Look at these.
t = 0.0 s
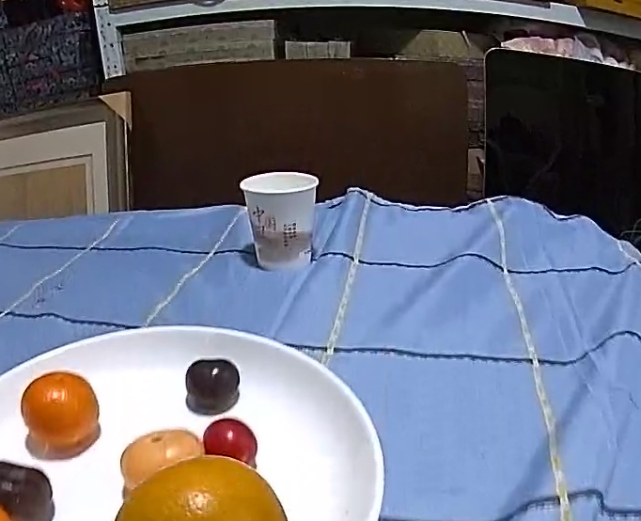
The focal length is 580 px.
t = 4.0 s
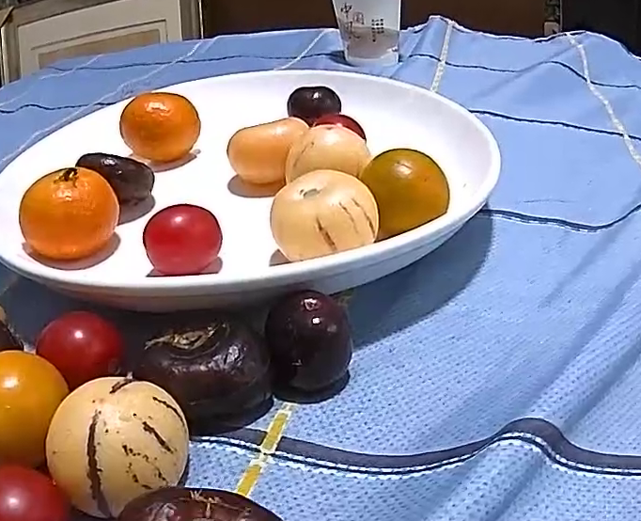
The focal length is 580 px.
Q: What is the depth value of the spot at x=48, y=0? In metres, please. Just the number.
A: 1.460
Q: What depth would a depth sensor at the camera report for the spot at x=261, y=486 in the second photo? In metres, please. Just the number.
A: 0.154
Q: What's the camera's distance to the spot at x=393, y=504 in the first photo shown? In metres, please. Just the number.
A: 0.286
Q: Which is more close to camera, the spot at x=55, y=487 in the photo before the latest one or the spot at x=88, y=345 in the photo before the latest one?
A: spot at x=55, y=487 in the photo before the latest one
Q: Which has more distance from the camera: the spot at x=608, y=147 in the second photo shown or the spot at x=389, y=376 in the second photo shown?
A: spot at x=608, y=147 in the second photo shown
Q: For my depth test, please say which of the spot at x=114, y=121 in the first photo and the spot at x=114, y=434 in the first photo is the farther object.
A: spot at x=114, y=121 in the first photo
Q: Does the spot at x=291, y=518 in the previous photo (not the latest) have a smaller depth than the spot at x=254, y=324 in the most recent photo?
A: No.
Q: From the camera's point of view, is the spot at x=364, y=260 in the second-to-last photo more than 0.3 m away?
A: Yes.
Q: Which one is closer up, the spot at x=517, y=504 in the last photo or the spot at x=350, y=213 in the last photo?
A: spot at x=517, y=504 in the last photo
